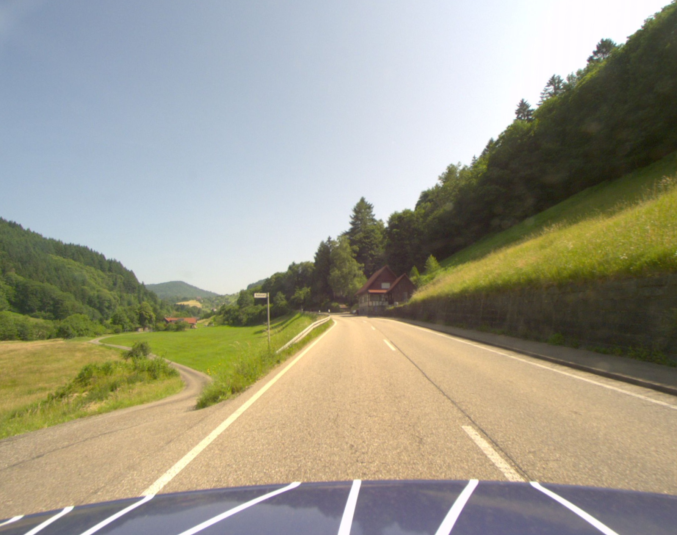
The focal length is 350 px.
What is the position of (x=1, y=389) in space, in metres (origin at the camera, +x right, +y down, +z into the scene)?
(-42.49, 15.65, 44.84)

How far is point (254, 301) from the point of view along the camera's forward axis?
12426 millimetres

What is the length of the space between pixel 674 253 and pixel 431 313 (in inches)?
894

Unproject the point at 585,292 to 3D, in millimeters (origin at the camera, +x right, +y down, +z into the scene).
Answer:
(7524, 773, 9993)

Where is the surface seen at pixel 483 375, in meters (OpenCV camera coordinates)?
(3.41, 2.51, 7.61)

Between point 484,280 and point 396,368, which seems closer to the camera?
point 396,368

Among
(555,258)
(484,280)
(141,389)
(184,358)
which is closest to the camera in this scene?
(555,258)

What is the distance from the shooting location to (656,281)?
760 centimetres

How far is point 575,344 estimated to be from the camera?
9.78 m

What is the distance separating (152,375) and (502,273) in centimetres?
3553

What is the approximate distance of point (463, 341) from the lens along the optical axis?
588 inches

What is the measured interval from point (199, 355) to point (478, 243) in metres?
64.5

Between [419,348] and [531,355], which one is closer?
[531,355]

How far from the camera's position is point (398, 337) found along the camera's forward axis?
17744 millimetres

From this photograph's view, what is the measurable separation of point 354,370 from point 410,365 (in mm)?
1633

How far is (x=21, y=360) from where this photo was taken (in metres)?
67.6

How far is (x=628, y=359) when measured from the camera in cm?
779

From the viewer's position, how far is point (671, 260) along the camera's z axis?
24.6 feet

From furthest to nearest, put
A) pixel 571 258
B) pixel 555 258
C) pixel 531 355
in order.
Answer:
pixel 555 258 → pixel 571 258 → pixel 531 355

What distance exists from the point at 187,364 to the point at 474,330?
51.3 metres

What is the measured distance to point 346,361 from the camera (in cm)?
1035

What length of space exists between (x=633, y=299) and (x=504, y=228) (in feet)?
240

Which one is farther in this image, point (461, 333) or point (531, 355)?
point (461, 333)
